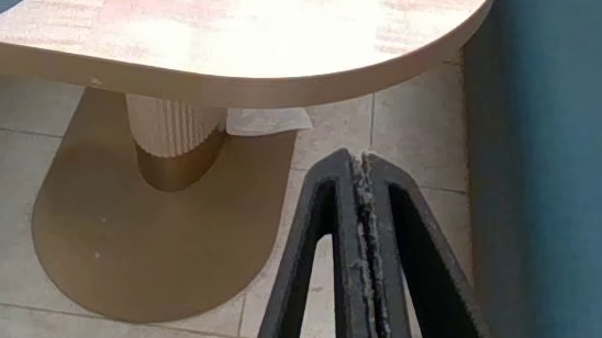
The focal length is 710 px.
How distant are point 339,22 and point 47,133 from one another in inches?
37.38

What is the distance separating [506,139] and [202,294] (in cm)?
47.8

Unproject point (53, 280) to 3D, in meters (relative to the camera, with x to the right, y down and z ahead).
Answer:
(-0.363, 0.164, 1.017)

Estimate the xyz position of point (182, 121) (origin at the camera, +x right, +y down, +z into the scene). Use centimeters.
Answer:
(-17.5, -6.9, 104.6)

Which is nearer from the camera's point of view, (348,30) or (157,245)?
(348,30)

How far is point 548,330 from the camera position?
2.118 feet

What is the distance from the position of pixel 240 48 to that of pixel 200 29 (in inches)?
0.88

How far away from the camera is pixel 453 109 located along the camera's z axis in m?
1.285

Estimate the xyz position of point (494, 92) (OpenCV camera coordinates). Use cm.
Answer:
(25.8, -10.0, 95.0)

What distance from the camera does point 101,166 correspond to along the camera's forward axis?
115.0 centimetres

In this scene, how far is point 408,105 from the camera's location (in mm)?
1283

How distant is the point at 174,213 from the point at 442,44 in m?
0.812

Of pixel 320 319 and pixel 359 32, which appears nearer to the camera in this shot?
pixel 359 32

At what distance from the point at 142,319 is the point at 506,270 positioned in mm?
509

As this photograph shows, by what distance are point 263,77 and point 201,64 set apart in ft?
0.093

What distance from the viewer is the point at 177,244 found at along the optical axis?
107.1 centimetres

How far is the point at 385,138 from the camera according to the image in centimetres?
123.1

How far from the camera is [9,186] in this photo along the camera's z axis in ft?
3.652

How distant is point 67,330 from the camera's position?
0.971 metres

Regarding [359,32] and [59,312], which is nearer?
[359,32]

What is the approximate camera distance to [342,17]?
13.66 inches
